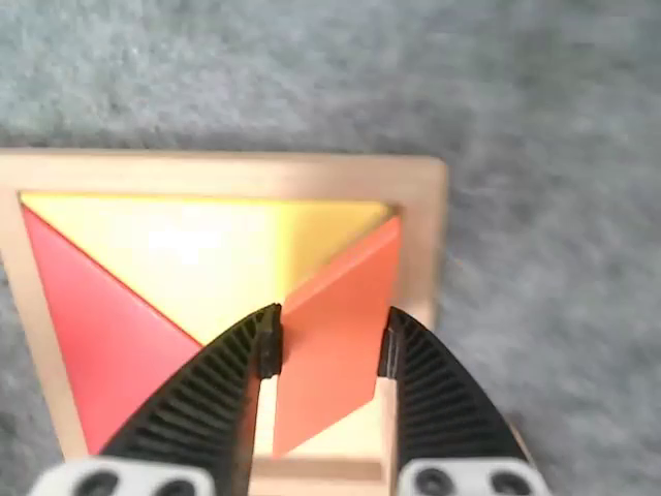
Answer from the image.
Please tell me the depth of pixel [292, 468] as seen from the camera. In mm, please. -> 168 mm.
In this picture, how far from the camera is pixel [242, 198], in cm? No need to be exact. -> 13 cm.
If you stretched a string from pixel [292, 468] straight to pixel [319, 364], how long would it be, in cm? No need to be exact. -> 7 cm.
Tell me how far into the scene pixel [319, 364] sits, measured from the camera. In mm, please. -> 125 mm.
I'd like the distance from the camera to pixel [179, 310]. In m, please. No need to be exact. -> 0.15 m.
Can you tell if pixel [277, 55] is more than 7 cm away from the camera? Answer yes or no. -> Yes.
